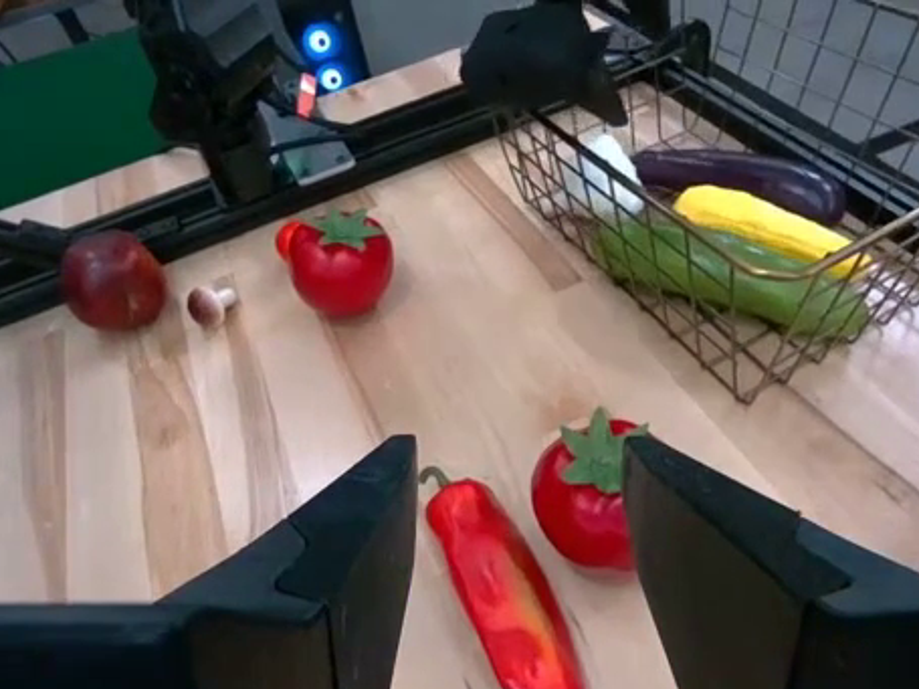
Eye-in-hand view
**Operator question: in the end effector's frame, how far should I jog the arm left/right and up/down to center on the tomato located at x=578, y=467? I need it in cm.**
3.4 centimeters to the right, then 8.6 centimeters down

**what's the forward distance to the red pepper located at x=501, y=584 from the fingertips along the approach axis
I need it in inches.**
5.3 inches

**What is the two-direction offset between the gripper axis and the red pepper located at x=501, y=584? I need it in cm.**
0.2 centimeters to the right, then 13.4 centimeters down

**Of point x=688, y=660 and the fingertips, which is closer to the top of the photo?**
the fingertips

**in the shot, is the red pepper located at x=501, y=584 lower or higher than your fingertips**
lower

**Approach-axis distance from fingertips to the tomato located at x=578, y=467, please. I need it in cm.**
14.9 centimeters

